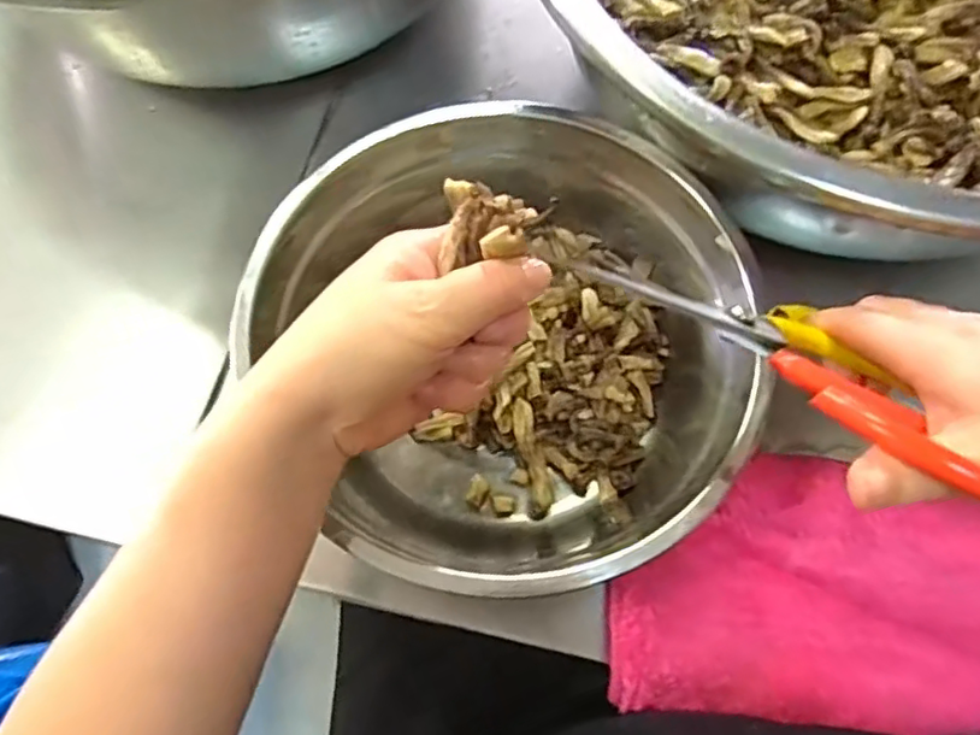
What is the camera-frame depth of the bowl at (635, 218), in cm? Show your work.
Opposite edges: (230, 368), (770, 368)
Actual span across the line of sight ~ 29.5 cm
Span in pixels = 770 - 230 = 540 px
Focal length ~ 720 px
Depth = focal length * actual span / span in pixels = 720 * 29.5 / 540 = 39.3 cm
